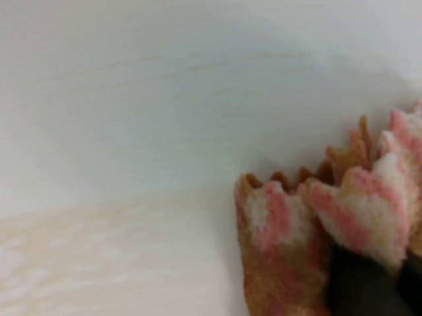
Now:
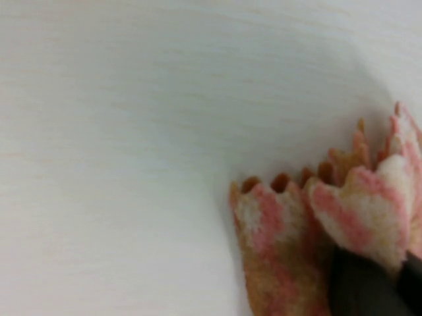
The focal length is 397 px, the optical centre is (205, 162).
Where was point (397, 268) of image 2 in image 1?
on the gripper
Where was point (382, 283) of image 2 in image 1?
on the gripper
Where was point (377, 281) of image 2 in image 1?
on the gripper
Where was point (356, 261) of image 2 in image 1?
on the gripper
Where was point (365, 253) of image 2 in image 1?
on the gripper
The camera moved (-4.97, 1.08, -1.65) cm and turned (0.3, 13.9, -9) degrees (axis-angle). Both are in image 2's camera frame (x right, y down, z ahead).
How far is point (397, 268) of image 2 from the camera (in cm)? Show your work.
Match in image 1: it moves with the camera, so can't triangulate
Depth by eye ≈ 9.6 cm
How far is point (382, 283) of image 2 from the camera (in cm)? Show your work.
Match in image 1: it moves with the camera, so can't triangulate
Depth by eye ≈ 8.9 cm
